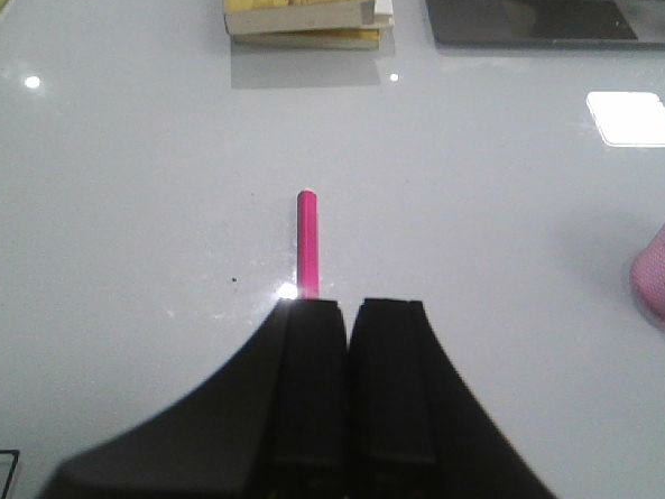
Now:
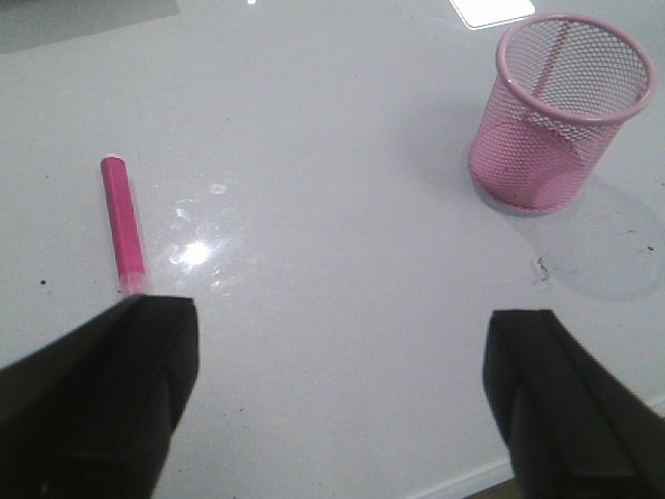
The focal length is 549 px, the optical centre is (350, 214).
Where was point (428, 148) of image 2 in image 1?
[591, 250]
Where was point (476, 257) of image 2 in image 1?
[627, 365]
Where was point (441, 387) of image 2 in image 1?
[575, 481]
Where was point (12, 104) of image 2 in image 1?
[234, 130]
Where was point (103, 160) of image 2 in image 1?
[301, 192]
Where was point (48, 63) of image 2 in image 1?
[267, 103]
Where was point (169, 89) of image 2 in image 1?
[362, 145]
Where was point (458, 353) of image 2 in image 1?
[597, 453]
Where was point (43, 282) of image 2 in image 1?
[233, 279]
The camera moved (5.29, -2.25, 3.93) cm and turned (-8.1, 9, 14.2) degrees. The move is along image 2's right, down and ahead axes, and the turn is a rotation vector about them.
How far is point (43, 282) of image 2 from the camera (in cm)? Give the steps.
Same point in image 1: (233, 279)
Lens distortion: small
Without the rotation = (233, 279) rotated by (8.1, -9, -14.2) degrees = (152, 241)
Disparity in x = 152 − 43 = 109 px
Pixels from centre = 152 − 350 = -198 px
Depth = (focal length × move right − pixels from centre × move ahead) / disparity = (549 × 5.29 − (-198) × 3.93) / 109 = (2904.21 − (-778.14)) / 109 = 3682.35 / 109 = 33.8 cm
